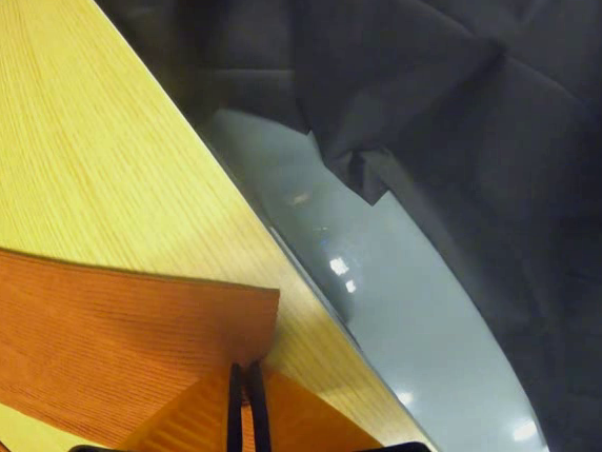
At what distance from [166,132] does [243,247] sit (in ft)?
0.23

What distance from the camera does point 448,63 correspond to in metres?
0.38

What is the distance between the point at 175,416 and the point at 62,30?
265 mm

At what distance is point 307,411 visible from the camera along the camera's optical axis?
0.330ft

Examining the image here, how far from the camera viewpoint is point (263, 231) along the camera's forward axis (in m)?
0.14

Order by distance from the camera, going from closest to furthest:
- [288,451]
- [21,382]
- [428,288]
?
1. [288,451]
2. [21,382]
3. [428,288]

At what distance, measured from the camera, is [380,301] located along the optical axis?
84.1 centimetres

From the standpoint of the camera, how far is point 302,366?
5.38 inches

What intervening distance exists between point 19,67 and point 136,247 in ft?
0.60

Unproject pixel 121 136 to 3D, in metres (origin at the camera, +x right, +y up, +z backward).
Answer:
(-0.087, 0.050, -0.143)

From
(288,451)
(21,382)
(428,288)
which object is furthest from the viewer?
(428,288)

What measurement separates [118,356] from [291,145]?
2.657 feet

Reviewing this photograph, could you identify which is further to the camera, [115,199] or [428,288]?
[428,288]

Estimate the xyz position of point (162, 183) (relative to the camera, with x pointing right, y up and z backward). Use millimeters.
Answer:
(-62, 21, -141)

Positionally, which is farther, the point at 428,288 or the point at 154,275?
the point at 428,288

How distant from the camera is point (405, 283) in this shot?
0.84 metres

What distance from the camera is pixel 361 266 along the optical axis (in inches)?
33.48

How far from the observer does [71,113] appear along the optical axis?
0.475 feet

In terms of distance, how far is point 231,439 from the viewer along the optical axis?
0.08 m

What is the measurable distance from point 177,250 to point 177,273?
0.038 feet

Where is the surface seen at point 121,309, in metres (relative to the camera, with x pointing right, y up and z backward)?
(-0.082, -0.045, -0.137)

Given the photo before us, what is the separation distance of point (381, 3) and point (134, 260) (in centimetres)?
45.8
